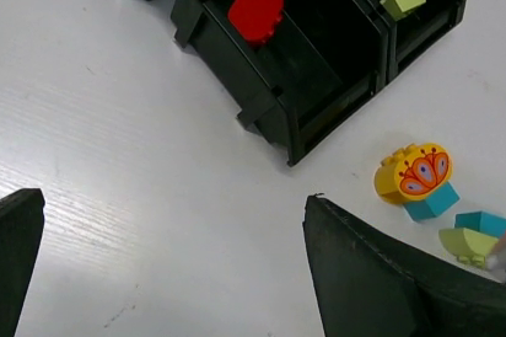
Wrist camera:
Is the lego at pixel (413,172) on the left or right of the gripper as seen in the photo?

I'd say right.

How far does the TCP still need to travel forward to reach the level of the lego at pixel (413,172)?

0.169 metres along the approach axis.

